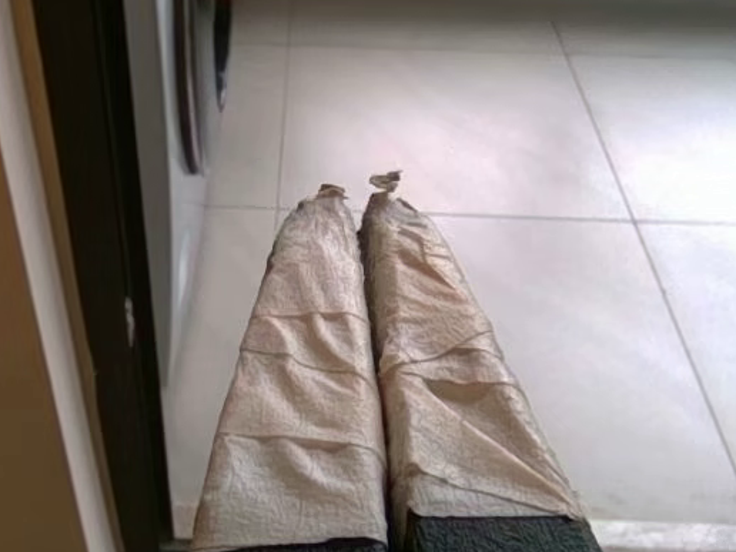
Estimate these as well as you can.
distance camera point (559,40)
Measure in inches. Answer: 81.2 in from the camera.
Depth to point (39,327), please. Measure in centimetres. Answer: Maybe 58.7 cm.
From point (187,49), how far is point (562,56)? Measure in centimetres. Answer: 120.0 cm or so.
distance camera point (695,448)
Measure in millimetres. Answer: 1273 mm or so.
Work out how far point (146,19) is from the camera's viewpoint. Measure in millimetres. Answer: About 883 mm from the camera.
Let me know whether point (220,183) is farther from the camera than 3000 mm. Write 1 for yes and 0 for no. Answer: 0
